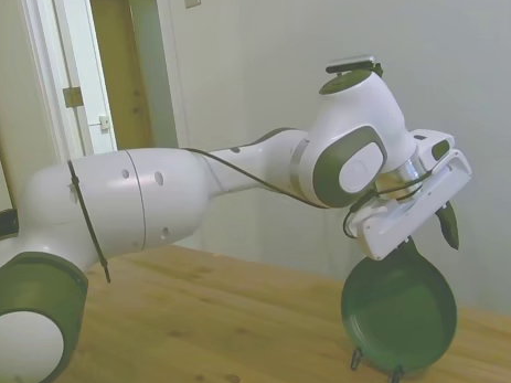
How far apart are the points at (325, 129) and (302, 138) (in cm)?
3.9
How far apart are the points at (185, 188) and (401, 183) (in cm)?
30.6
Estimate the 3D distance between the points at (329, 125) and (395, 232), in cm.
20.5
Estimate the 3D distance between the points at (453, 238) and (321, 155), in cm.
31.4
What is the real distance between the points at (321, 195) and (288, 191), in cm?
6.8
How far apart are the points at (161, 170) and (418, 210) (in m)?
0.40
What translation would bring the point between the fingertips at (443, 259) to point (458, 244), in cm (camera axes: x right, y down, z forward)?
1.6, -2.6, -1.5
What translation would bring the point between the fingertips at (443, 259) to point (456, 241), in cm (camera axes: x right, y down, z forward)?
1.1, -3.2, -1.8
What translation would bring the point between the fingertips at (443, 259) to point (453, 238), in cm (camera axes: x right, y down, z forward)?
0.8, -3.5, -1.3
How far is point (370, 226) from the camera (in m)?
0.61
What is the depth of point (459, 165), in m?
0.62
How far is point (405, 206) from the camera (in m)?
0.62
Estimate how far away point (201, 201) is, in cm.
46.9
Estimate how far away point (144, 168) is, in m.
0.43
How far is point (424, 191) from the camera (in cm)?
62.1
